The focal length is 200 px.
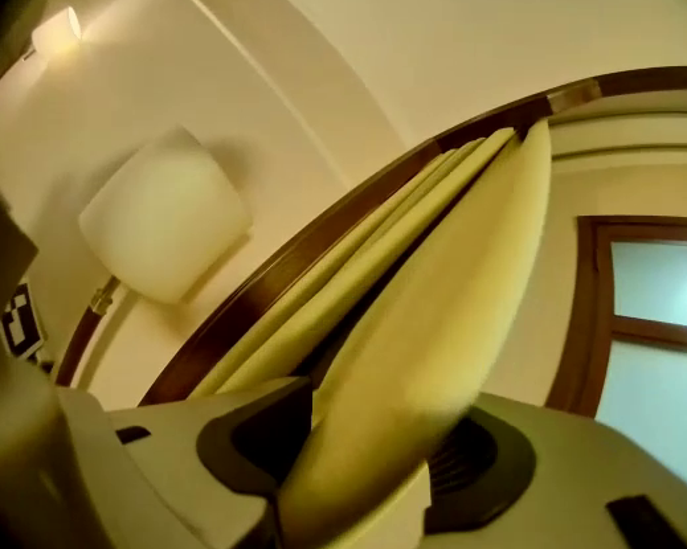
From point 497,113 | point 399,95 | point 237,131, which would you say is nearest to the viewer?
point 497,113

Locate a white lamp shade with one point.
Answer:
(166, 209)

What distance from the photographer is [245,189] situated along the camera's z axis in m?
0.824

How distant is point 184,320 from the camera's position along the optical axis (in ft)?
2.378

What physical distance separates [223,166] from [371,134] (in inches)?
34.49

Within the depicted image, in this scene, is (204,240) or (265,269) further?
(204,240)

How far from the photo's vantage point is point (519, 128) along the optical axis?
31.2 cm

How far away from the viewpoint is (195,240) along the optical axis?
501mm

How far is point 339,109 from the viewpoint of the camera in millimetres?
1000

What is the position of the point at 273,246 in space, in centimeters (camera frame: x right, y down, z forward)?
(-32.1, -12.6, 89.4)

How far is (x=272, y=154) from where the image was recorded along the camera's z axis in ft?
2.831

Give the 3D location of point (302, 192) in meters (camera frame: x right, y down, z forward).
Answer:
(-0.206, -0.401, 0.942)

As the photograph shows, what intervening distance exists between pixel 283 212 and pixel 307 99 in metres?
0.684

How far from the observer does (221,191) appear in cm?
50.5

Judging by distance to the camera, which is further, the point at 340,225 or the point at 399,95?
the point at 399,95

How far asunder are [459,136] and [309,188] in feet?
2.324

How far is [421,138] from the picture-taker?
3.757ft

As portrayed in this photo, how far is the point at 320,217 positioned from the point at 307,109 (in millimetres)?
944
